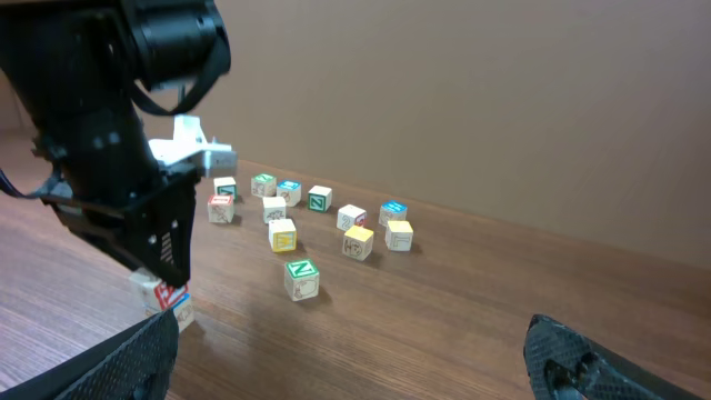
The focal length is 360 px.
Question: Hey, is the pale cube seen at (398,235) at most 30 centimetres away from the gripper's fingertips if you measure in a straight line?
A: Yes
B: No
Answer: B

Question: Could the fingertips reach the pale block seen at (302,276) by traveling at most 70 centimetres in a straight line?
A: No
B: Yes
Answer: B

Question: Does the aeroplane cube seen at (359,235) fall outside a 52 centimetres radius around the gripper's fingertips?
A: No
B: Yes
Answer: A

